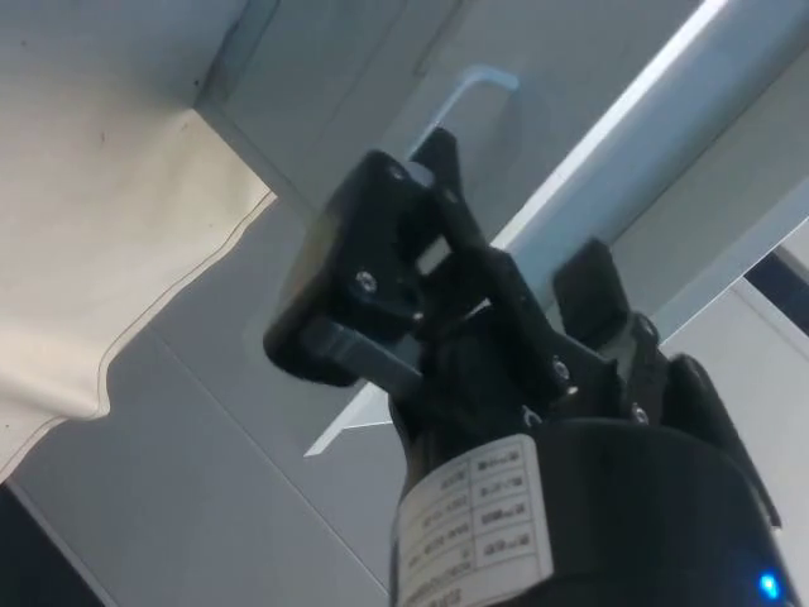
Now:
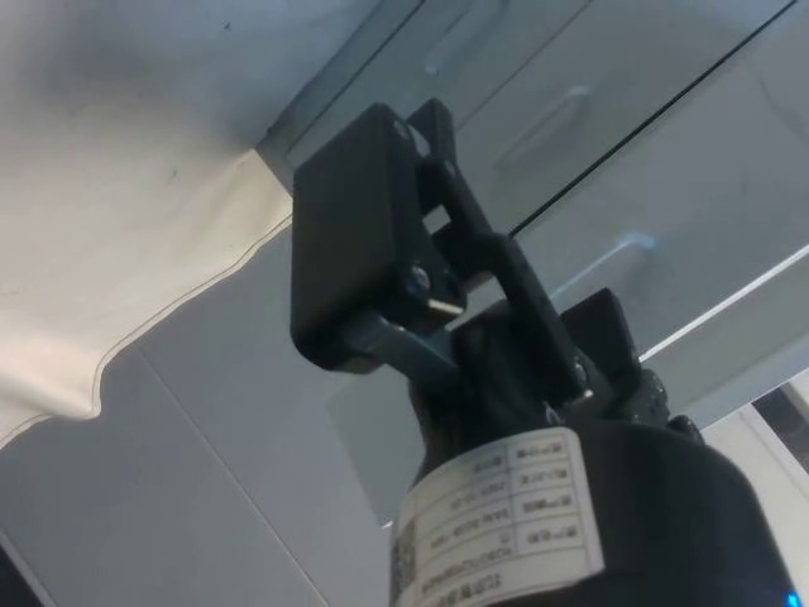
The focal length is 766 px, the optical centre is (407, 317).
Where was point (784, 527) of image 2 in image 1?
out of view
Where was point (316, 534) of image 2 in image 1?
[374, 527]
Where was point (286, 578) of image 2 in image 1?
[349, 575]
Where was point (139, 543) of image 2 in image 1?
[203, 553]
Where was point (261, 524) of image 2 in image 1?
[318, 523]
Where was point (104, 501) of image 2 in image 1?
[165, 515]
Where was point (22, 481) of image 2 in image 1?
[87, 504]
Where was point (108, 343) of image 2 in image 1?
[104, 338]
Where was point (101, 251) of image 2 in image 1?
[51, 230]
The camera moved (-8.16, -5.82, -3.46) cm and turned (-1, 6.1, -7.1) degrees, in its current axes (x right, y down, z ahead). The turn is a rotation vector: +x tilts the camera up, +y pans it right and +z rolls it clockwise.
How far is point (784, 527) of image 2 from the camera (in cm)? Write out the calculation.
In image 1: out of view, so can't triangulate
Depth ≈ 130.6 cm
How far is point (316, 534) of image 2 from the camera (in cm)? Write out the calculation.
In image 1: (374, 527)
Lens distortion: small
With the camera's turn undone = (374, 527) rotated by (1, -6.1, 7.1) degrees = (267, 504)
Disparity in x = 267 - 316 = -49 px
Pixels from centre = 267 - 407 = -140 px
Depth = (focal length * move right - pixels from centre * move ahead) / disparity = (766 * (-8.16) - (-140) * (-3.46)) / (-49) = (-6250.56 - 484.4) / (-49) = -6734.96 / (-49) = 137.4 cm
